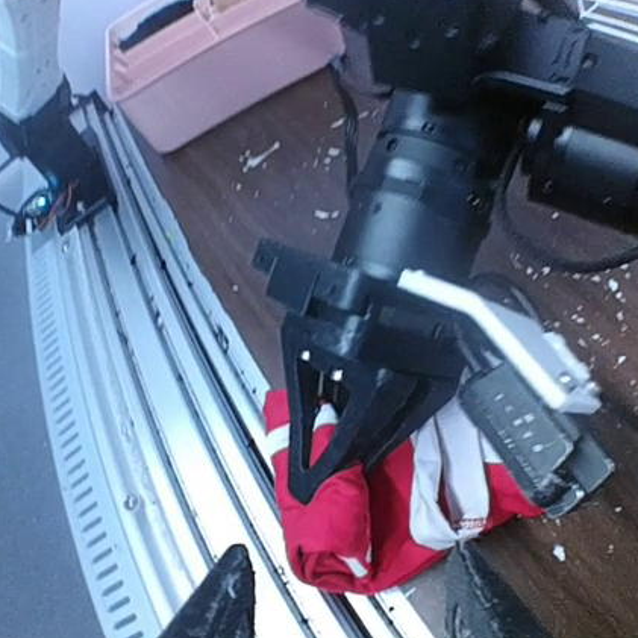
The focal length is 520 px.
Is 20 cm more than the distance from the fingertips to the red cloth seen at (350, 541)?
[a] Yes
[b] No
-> a
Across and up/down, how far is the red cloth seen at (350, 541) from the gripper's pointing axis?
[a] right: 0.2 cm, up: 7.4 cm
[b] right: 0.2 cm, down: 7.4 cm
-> b
